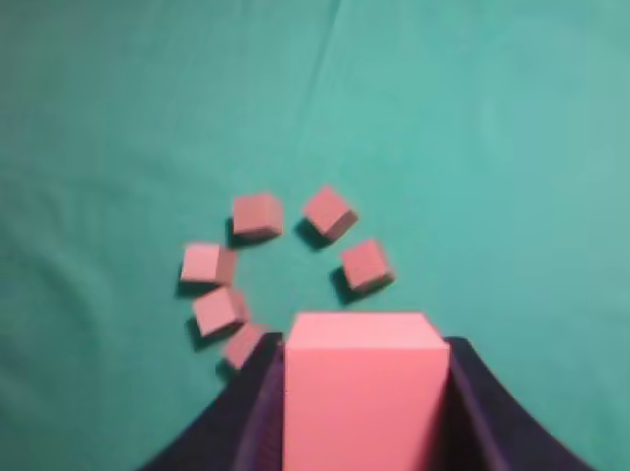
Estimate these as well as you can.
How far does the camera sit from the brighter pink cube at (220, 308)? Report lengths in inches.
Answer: about 17.6 in
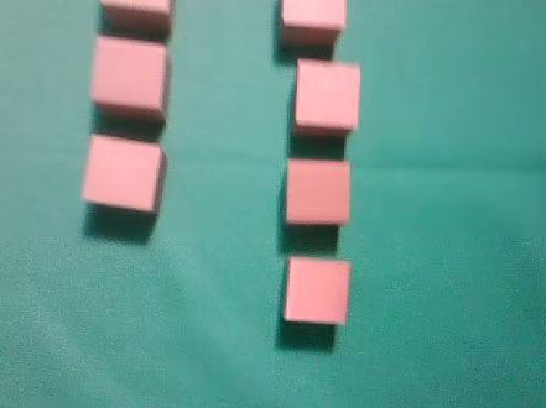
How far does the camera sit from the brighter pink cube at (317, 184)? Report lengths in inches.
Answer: about 11.0 in
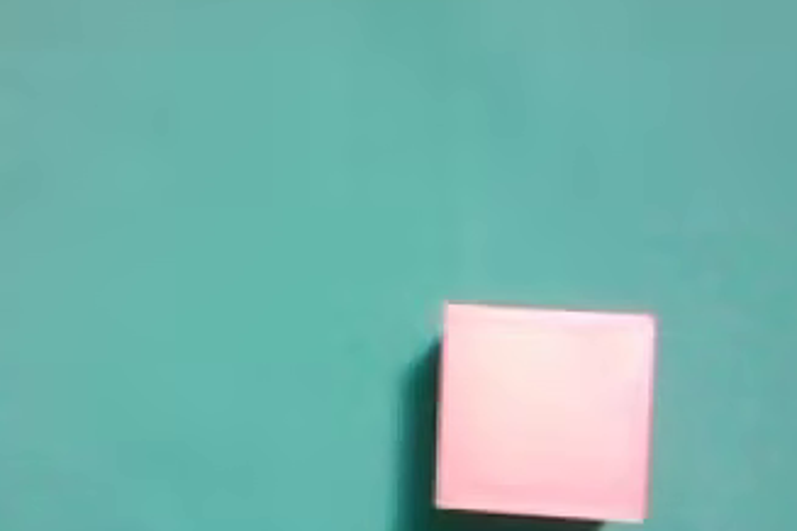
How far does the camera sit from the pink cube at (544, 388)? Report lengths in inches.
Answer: about 6.7 in
